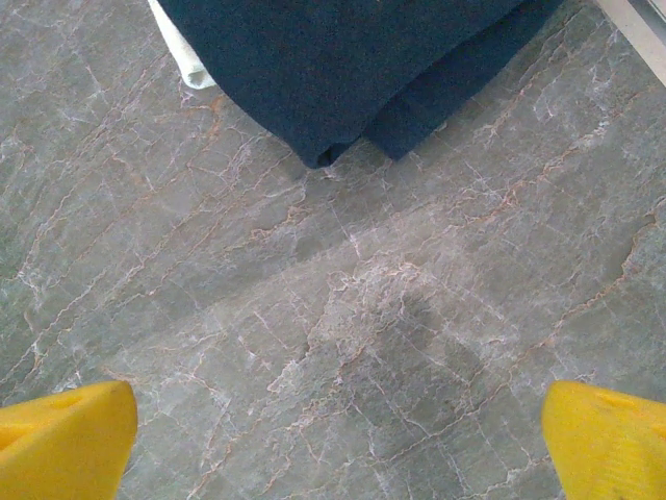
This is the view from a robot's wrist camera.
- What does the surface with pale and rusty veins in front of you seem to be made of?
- Grey stone or marble
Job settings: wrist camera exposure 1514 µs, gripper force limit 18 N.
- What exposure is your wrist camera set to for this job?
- My wrist camera exposure is set to 1514 µs.
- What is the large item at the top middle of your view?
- A piece of dark blue fabric
- What's the front-to-back distance from the spot at x=361, y=48 to the spot at x=7, y=366, relative to the camera in cm? A rough figure will do. Answer in a sentence.
- It's 8 cm deeper.
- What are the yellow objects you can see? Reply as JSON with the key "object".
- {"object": "gripper fingers"}
- The folded navy t-shirt at x=343, y=63 or the spot at x=26, y=210: which one is nearer the camera? Answer in a sentence.
- Pretty sure it's the folded navy t-shirt at x=343, y=63.
- Who's farther from the camera here, the spot at x=386, y=51 or the spot at x=531, y=159? Answer in a sentence.
- The spot at x=531, y=159 is more distant.
